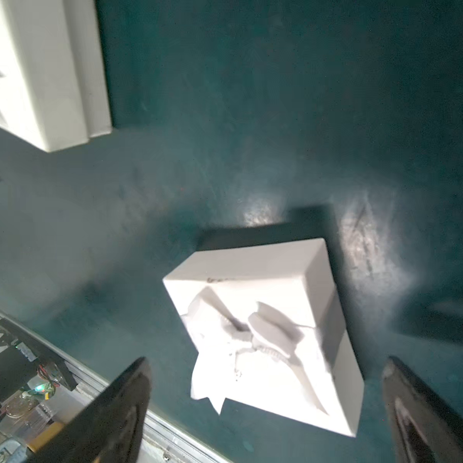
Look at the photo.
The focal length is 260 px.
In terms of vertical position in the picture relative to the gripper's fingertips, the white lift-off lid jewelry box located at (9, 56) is further up.
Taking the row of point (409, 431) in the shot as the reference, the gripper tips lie above it.
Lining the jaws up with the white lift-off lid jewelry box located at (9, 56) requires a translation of 9.4 centimeters left and 9.7 centimeters up.
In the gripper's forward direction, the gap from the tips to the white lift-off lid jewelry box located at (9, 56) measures 4.8 centimeters.
